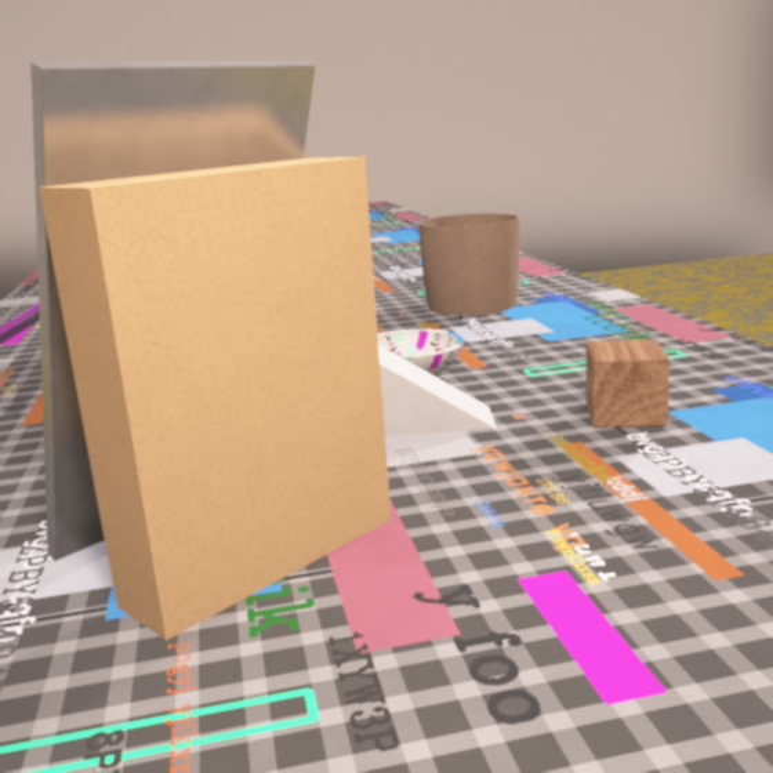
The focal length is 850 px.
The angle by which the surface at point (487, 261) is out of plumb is 2 deg.
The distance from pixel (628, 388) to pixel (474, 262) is 33.6 cm.
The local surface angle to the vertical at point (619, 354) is 88 deg.
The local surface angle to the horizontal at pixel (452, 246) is 89 deg.
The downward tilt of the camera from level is 18 deg.
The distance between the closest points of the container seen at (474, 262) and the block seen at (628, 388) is 28.5 cm.
